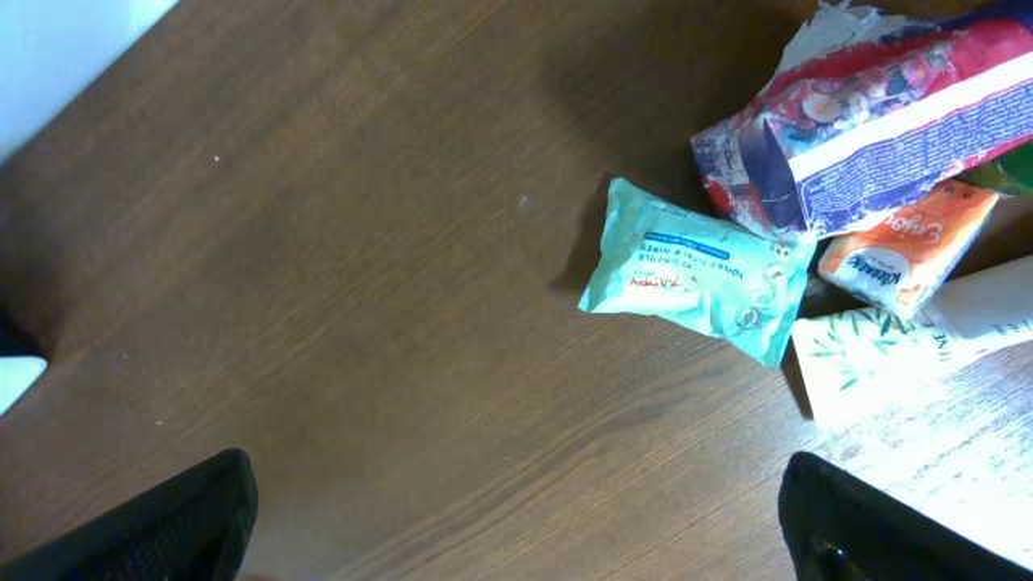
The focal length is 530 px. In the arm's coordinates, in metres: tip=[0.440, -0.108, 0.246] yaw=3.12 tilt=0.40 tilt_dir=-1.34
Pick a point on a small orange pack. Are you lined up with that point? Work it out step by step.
Small orange pack: pixel (891, 263)
Where the gripper would land: (554, 326)
Offset right in the picture ≈ 0.182 m
Offset up in the picture ≈ 0.043 m
Picture right, in the arm's axes = (cos(yaw), sin(yaw)) = (cos(3.12), sin(3.12)) = (-1.000, 0.022)
Picture up, in the arm's axes = (-sin(yaw), cos(yaw)) = (-0.022, -1.000)
Move = offset right · picture right + offset up · picture up = 0.182 · (-1.000, 0.022) + 0.043 · (-0.022, -1.000) = (-0.183, -0.039) m
New position = tip + move = (0.440, -0.108) + (-0.183, -0.039) = (0.257, -0.147) m
Length of the move = √((-0.183)² + (-0.039)²) = 0.187 m
Lined up (within 0.02 m)? 0.187 ≥ 0.02, so no
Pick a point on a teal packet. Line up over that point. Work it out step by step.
Teal packet: pixel (686, 271)
Where the gripper would land: (554, 326)
Offset right in the picture ≈ 0.077 m
Offset up in the picture ≈ 0.038 m
Picture right, in the arm's axes = (cos(yaw), sin(yaw)) = (cos(3.12), sin(3.12)) = (-1.000, 0.022)
Picture up, in the arm's axes = (-sin(yaw), cos(yaw)) = (-0.022, -1.000)
Move = offset right · picture right + offset up · picture up = 0.077 · (-1.000, 0.022) + 0.038 · (-0.022, -1.000) = (-0.078, -0.036) m
New position = tip + move = (0.440, -0.108) + (-0.078, -0.036) = (0.362, -0.144) m
Length of the move = √((-0.078)² + (-0.036)²) = 0.086 m
Lined up to begin with (within 0.02 m)? 0.086 ≥ 0.02, so no
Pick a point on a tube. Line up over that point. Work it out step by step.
Tube: pixel (874, 354)
Where the gripper would land: (554, 326)
Offset right in the picture ≈ 0.182 m
Offset up in the picture ≈ -0.008 m
Picture right, in the arm's axes = (cos(yaw), sin(yaw)) = (cos(3.12), sin(3.12)) = (-1.000, 0.022)
Picture up, in the arm's axes = (-sin(yaw), cos(yaw)) = (-0.022, -1.000)
Move = offset right · picture right + offset up · picture up = 0.182 · (-1.000, 0.022) + (-0.008) · (-0.022, -1.000) = (-0.182, 0.012) m
New position = tip + move = (0.440, -0.108) + (-0.182, 0.012) = (0.258, -0.096) m
Length of the move = √((-0.182)² + 0.012²) = 0.182 m
Lined up to begin with (within 0.02 m)? 0.182 ≥ 0.02, so no
